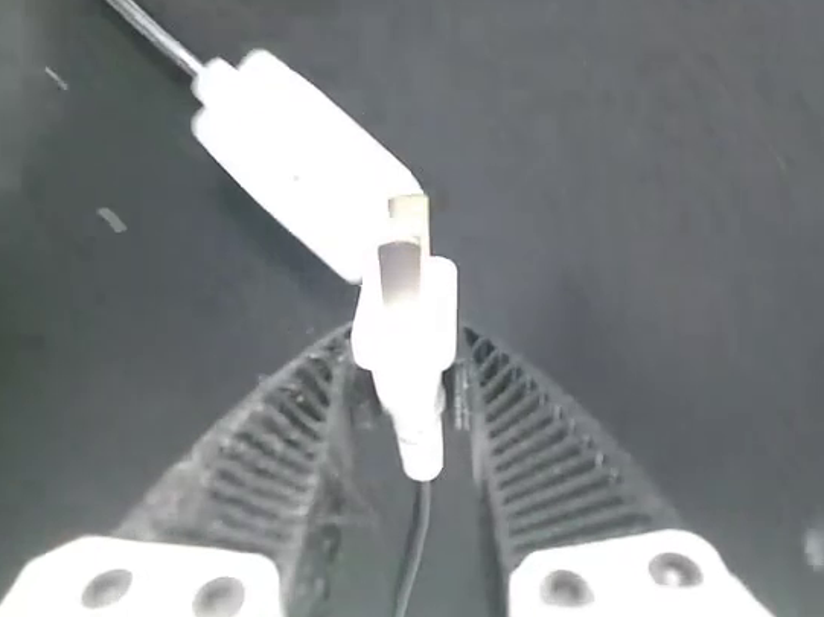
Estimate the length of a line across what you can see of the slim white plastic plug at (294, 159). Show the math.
True size ~ 3.0 cm
Edges: (257, 201), (339, 109)
Size in the image = sqrt((339 - 257)**2 + (201 - 109)**2) = 123 px
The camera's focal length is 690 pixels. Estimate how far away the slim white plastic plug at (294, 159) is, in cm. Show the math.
Distance from the camera = focal length * true size / size in the image = 690 * 3.0 / 123 = 16.8 cm
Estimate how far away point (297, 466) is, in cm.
9.1
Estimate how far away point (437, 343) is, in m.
0.12
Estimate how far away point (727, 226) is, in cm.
19.9
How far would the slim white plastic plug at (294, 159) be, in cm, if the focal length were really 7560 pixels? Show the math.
Distance from the camera = focal length * true size / size in the image = 7560 * 3.0 / 123 = 184.4 cm
